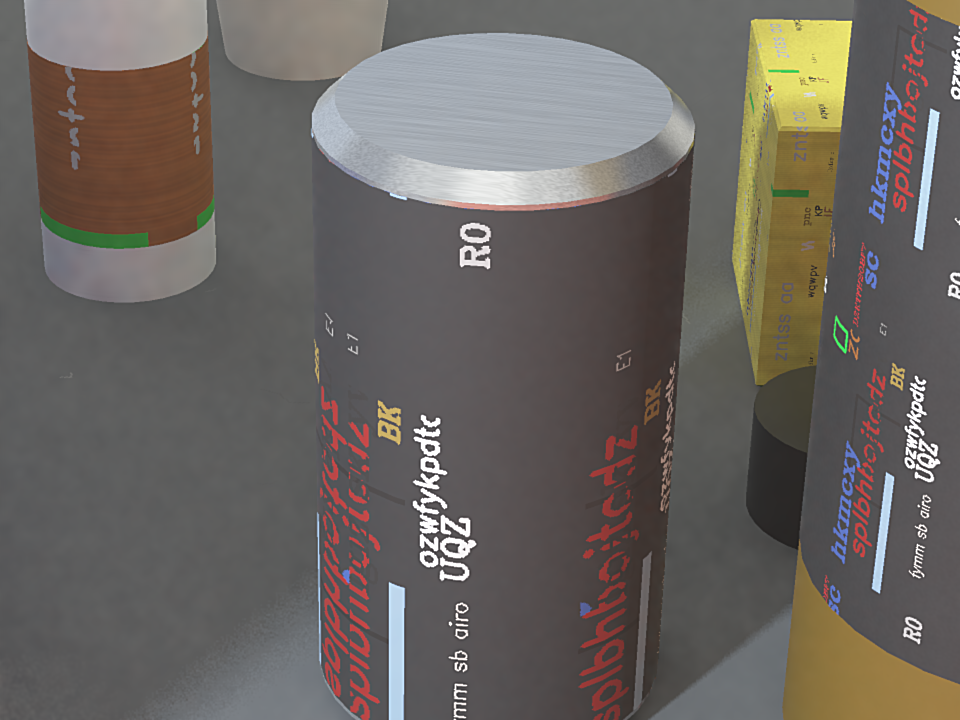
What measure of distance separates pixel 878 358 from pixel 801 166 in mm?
153

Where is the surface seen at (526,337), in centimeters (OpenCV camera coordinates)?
(0.8, -0.4, 40.8)

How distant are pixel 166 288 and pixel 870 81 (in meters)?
0.262

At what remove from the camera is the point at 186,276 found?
61.4 centimetres

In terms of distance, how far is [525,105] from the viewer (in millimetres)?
420

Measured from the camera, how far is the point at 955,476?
0.400 metres

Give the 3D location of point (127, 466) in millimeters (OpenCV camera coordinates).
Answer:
(-78, 24, 545)

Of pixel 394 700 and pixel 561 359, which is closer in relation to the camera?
pixel 561 359

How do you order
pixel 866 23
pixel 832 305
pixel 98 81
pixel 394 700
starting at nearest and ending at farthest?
pixel 866 23 < pixel 832 305 < pixel 394 700 < pixel 98 81

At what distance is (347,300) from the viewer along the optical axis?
0.419 metres

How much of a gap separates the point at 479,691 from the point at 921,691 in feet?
0.260

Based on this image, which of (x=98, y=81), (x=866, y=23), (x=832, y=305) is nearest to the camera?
(x=866, y=23)

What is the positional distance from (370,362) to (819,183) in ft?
0.552

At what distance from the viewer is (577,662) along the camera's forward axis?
0.446m

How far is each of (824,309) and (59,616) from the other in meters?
0.171

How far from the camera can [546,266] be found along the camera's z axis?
15.84 inches

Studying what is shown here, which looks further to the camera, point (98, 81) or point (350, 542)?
point (98, 81)

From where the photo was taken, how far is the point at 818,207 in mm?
556

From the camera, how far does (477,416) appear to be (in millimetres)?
416

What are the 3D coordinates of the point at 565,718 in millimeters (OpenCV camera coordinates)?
(16, 66, 452)

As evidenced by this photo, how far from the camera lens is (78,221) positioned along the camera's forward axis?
600 mm

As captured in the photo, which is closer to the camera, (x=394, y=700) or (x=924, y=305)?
(x=924, y=305)

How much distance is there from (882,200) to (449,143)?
0.071 metres
